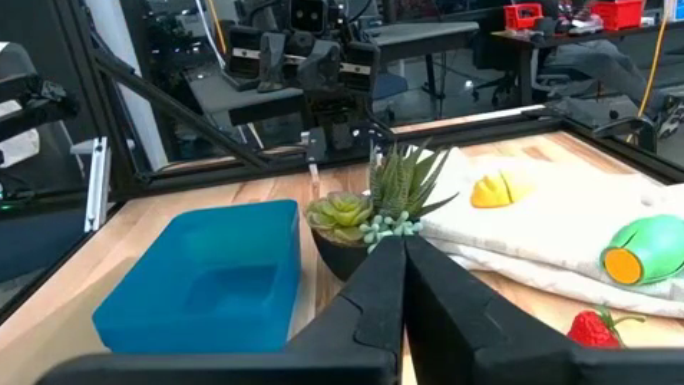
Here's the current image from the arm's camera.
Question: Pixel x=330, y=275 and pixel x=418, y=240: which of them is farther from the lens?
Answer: pixel x=330, y=275

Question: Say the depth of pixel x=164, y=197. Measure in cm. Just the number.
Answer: 75.7

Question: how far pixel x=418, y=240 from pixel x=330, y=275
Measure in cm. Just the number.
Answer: 36.6

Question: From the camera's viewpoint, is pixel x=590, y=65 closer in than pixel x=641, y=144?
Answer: no

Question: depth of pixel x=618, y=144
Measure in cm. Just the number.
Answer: 62.1

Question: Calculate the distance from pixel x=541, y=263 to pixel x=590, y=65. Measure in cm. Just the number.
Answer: 212.2

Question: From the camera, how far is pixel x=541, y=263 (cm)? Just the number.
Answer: 39.1

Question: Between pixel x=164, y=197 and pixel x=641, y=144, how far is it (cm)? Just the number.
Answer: 72.5

